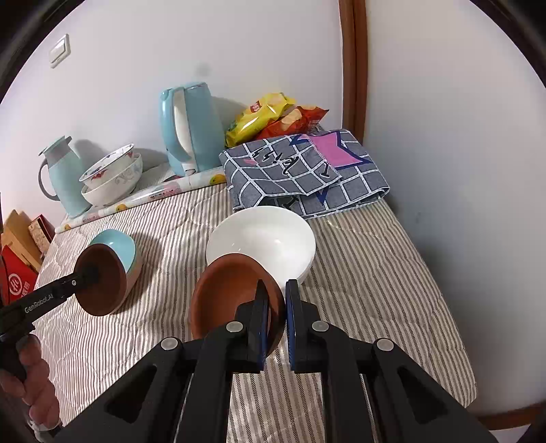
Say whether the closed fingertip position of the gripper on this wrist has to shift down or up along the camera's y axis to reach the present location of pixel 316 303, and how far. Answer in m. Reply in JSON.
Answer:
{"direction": "down", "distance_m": 0.047}

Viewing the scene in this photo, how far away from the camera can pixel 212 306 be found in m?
0.12

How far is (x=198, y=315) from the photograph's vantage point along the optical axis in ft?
0.39

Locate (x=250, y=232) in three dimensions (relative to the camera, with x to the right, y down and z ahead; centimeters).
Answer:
(-3.5, 0.0, 27.2)

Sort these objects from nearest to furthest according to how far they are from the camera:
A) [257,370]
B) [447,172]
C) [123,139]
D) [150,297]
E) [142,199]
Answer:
1. [257,370]
2. [150,297]
3. [447,172]
4. [142,199]
5. [123,139]

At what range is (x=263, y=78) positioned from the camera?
1.430ft

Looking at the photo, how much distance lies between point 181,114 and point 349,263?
0.40m

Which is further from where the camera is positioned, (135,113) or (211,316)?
(135,113)

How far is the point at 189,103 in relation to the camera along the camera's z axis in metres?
0.33

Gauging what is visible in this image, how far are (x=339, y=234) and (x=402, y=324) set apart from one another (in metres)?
0.16

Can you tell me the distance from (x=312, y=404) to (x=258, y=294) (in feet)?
0.53

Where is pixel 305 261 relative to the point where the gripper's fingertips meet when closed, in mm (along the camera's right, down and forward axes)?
(29, -7, 88)

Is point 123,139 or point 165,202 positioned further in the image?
point 123,139

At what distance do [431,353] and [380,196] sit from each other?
0.860 feet

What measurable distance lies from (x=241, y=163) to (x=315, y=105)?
1.126ft

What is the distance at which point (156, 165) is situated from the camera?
532 mm

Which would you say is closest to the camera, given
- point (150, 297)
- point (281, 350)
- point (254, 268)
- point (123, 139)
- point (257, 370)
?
point (257, 370)

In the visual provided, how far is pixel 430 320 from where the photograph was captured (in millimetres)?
199

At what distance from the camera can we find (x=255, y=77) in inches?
16.97

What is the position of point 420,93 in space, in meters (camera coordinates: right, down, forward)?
(0.277, -0.271, 0.269)

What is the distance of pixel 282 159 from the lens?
0.36 metres

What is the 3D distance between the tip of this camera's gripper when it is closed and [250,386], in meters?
0.14

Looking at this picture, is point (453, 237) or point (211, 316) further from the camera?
point (453, 237)

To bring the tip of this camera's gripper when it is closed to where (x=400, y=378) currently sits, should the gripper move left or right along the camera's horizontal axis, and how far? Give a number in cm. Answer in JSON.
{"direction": "right", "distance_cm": 4.2}

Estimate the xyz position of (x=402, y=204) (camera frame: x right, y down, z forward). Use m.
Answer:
(0.309, -0.070, 0.452)

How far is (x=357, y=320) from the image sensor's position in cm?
21.6

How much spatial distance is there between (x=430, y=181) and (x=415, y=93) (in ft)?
0.61
